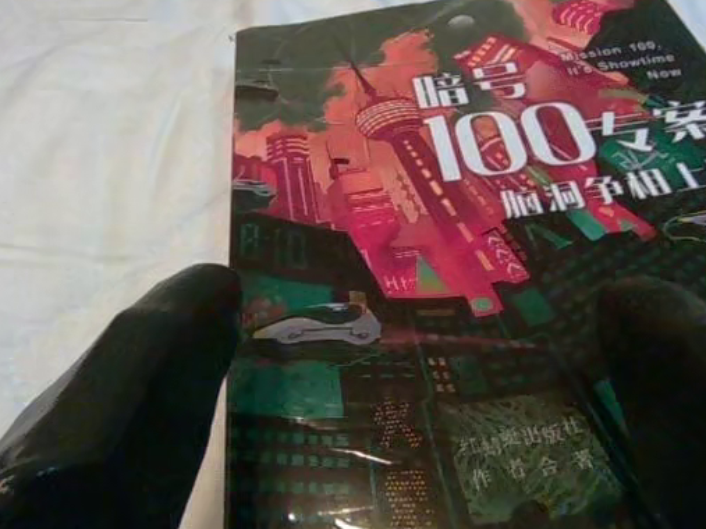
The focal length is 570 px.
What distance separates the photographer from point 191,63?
8.29 inches

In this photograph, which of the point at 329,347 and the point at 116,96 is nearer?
the point at 329,347

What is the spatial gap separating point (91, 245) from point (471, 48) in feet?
0.412

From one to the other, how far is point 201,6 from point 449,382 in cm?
20.1

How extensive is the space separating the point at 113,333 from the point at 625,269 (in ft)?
0.325

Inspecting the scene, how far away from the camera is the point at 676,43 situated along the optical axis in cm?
16.0

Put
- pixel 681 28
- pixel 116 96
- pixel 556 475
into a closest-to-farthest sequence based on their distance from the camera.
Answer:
pixel 556 475 → pixel 681 28 → pixel 116 96

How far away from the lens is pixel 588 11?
17.3cm

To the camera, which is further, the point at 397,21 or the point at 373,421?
the point at 397,21

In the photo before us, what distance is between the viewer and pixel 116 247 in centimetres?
15.9

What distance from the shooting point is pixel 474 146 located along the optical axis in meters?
0.145

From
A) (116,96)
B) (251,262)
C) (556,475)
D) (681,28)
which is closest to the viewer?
(556,475)

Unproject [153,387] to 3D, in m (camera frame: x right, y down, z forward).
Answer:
(-0.023, 0.014, 0.067)

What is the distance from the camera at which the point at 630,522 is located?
0.094 metres

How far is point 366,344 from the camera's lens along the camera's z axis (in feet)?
0.383

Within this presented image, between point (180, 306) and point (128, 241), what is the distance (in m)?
0.088

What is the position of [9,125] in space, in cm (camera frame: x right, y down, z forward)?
(-12.0, -4.8, 19.9)

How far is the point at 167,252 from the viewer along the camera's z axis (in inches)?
6.08

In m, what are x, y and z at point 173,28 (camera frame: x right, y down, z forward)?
(-0.073, -0.096, 0.228)

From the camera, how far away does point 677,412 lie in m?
0.073

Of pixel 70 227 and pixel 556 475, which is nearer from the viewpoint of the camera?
pixel 556 475

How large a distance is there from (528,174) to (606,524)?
0.079m

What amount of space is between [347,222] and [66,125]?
0.120m
